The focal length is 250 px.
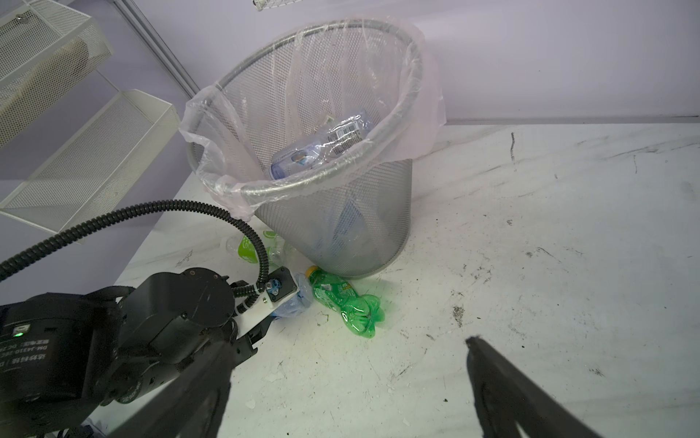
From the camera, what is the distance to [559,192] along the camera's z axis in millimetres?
414

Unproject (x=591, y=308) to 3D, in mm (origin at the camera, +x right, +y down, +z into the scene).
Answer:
(326, 120, 326)

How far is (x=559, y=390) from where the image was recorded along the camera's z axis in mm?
295

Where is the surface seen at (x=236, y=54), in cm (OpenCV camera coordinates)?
(-27.8, -37.2, 62.2)

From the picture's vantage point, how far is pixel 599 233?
36.7 centimetres

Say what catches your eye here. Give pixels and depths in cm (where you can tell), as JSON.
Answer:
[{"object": "bin", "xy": [341, 220]}, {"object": "green label", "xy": [250, 246]}, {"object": "all-green bottle", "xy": [345, 301], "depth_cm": 36.8}]

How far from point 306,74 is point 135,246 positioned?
2.112 ft

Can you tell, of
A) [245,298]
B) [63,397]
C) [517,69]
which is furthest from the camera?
[517,69]

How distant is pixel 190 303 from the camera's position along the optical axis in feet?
0.65

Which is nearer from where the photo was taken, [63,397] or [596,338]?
[63,397]

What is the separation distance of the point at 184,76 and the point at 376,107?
2.226 feet

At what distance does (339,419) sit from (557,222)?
1.414 ft

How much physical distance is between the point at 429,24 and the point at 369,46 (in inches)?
8.61

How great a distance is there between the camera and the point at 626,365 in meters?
0.29

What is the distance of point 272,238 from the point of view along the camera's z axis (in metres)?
0.45

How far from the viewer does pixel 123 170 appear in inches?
19.74

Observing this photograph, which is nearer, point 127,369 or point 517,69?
point 127,369

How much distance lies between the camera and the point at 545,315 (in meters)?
0.34
